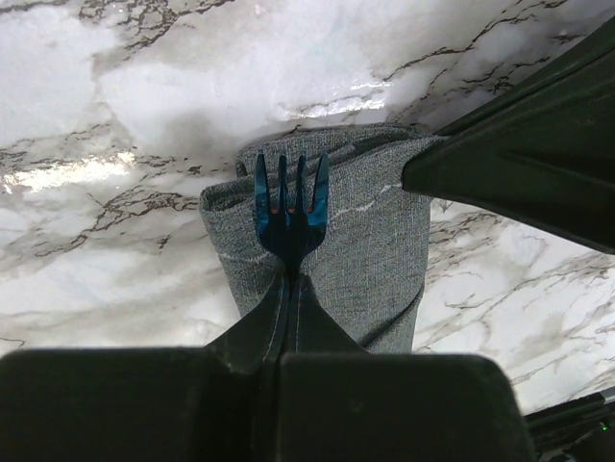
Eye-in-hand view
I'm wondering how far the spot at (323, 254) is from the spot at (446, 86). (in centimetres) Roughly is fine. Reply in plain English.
In the real scene, the spot at (446, 86) and the spot at (323, 254) are separated by 8 cm, point to point.
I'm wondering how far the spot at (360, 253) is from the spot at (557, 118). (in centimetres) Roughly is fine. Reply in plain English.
In the real scene, the spot at (557, 118) and the spot at (360, 253) are separated by 8 cm, point to point.
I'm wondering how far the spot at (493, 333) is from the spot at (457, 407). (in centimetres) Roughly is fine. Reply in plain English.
In the real scene, the spot at (457, 407) and the spot at (493, 333) are separated by 27 cm, point to point.
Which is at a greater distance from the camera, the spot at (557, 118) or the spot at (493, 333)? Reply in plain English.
Ranking the spot at (557, 118) and the spot at (493, 333) by depth, the farther comes out as the spot at (493, 333).
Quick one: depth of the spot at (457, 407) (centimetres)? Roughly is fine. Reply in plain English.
The distance between the lens and the spot at (457, 407) is 3 cm.
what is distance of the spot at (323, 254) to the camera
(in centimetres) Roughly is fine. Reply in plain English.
Looking through the camera, the spot at (323, 254) is about 15 cm away.
